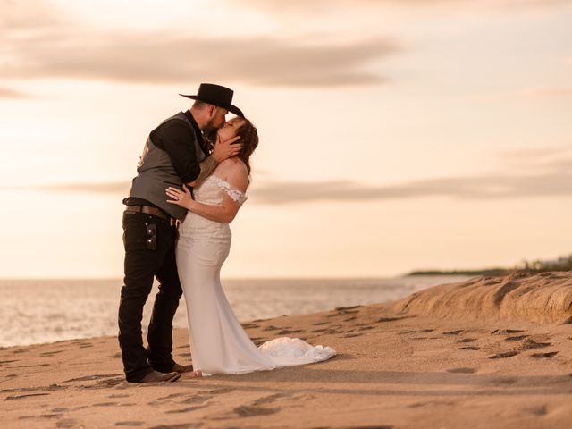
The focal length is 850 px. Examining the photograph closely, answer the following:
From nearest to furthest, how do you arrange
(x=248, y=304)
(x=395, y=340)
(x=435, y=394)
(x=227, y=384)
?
(x=435, y=394)
(x=227, y=384)
(x=395, y=340)
(x=248, y=304)

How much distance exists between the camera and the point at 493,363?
248 inches

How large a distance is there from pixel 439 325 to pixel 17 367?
15.1ft

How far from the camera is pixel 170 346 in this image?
7484mm

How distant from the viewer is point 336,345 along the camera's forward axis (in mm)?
8297

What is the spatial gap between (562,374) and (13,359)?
682cm

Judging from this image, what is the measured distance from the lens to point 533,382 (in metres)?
5.52

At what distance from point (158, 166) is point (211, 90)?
0.77 meters

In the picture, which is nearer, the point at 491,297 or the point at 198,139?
the point at 198,139

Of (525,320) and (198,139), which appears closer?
(198,139)

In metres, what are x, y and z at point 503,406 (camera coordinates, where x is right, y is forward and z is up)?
(1.25, 4.89, -1.10)

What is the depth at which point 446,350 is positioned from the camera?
7.10 m

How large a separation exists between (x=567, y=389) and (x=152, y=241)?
3.34 m

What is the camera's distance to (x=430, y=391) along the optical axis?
5504 mm

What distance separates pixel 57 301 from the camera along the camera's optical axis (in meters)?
49.4

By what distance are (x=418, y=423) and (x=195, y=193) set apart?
3100mm

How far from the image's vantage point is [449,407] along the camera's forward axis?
4977 millimetres

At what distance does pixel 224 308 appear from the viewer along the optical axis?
707 cm

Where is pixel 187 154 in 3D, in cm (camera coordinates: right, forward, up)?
(-79, 684, 48)

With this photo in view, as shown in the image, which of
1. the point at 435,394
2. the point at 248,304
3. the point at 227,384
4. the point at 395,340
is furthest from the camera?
the point at 248,304

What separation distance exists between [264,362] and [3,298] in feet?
174

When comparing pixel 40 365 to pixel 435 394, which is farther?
pixel 40 365

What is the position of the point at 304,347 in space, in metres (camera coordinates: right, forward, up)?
(0.16, 7.36, -1.15)
